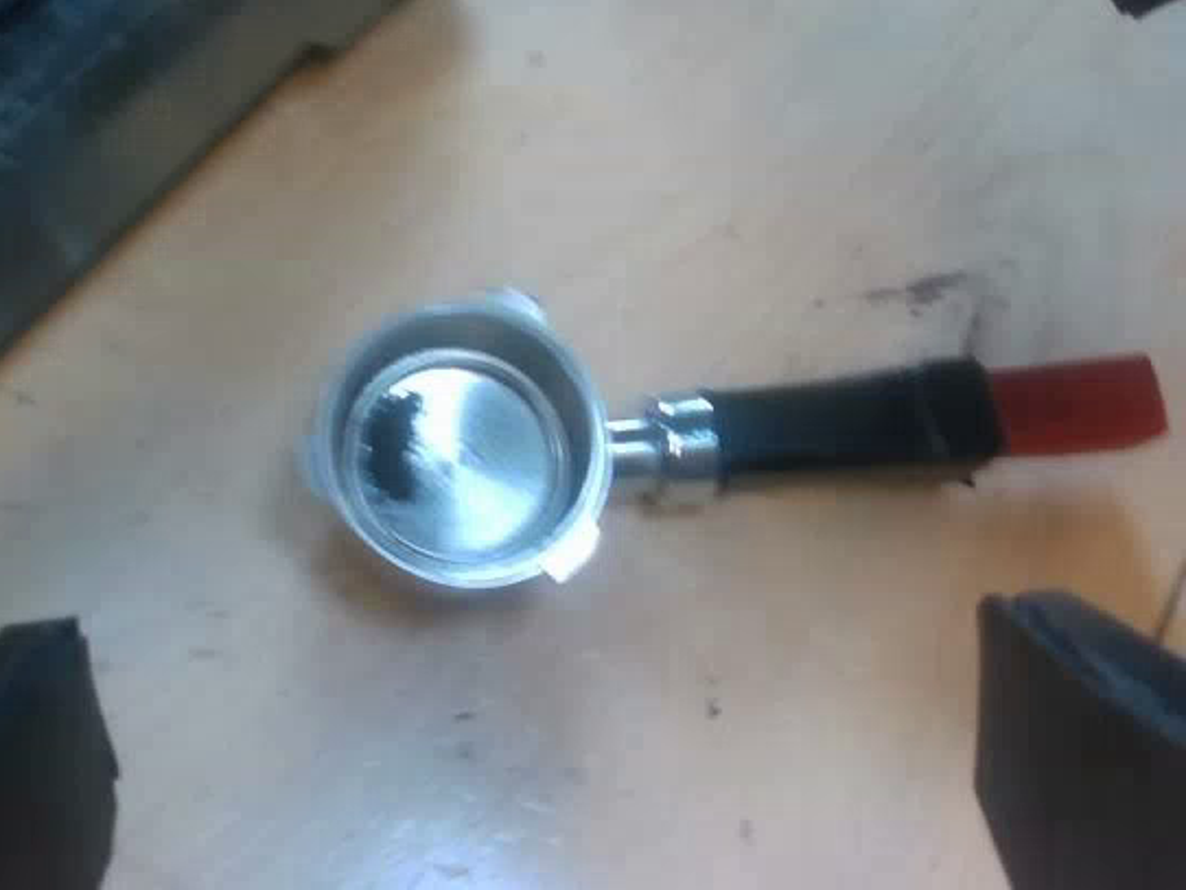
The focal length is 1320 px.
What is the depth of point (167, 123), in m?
0.291
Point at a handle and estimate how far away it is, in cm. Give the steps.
Pixel: (926, 414)
Edge pixels: (719, 448), (996, 411)
Span in pixels = sqrt((996 - 719)^2 + (448 - 411)^2) = 279 px
Real span: about 6.5 cm
Distance from the camera = focal length * real span / span in pixels = 1320 * 6.5 / 279 = 30.8 cm
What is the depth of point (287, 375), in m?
0.311
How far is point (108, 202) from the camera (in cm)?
28.7
